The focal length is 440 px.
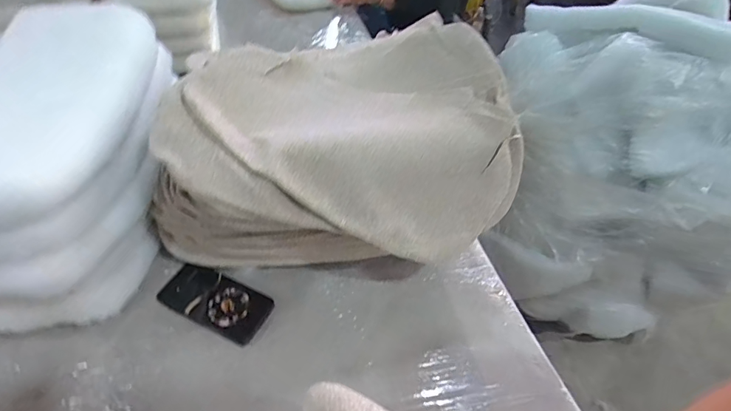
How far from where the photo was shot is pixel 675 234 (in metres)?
1.098

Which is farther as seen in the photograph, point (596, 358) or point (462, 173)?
point (596, 358)

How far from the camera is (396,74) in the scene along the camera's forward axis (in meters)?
0.716

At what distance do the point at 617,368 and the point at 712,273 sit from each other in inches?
16.07

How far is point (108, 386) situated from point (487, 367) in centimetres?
50.2

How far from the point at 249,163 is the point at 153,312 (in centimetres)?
28.8

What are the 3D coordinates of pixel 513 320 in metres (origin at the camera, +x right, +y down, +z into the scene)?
(0.223, 0.173, 0.656)

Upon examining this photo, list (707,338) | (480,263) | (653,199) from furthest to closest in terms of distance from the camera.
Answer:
(707,338), (653,199), (480,263)

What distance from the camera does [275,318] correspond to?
635 millimetres

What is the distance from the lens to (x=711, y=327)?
1.254 m

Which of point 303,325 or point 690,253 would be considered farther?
point 690,253

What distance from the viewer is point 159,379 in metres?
0.575

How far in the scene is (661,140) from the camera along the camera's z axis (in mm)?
1093

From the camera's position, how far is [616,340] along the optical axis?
135.3 centimetres

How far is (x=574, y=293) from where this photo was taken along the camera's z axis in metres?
1.257

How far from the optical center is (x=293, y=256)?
66.8 centimetres

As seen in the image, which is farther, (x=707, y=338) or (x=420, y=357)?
(x=707, y=338)

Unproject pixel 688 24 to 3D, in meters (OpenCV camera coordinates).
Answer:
(0.864, -0.485, 1.165)

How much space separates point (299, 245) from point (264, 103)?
212 millimetres

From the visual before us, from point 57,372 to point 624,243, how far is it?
1.253 meters

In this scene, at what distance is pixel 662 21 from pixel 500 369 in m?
1.097

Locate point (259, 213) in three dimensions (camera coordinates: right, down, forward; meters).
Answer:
(-0.129, 0.009, 0.530)

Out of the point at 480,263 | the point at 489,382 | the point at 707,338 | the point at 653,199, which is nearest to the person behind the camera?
the point at 489,382
